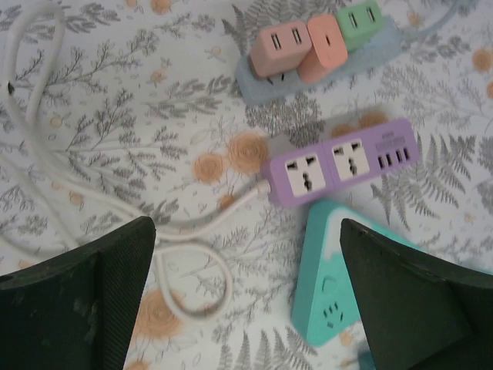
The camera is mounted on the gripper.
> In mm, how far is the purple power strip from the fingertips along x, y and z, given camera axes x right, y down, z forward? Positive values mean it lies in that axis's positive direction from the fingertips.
(58, -30, 133)
